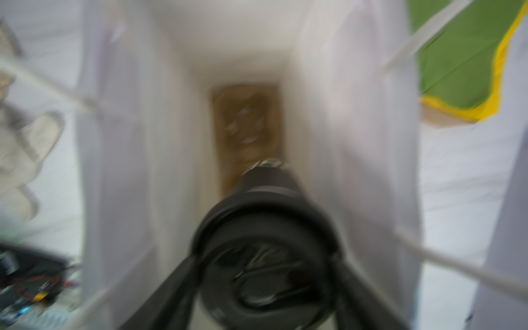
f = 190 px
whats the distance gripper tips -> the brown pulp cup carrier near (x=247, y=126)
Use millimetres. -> My estimate: 247 millimeters.
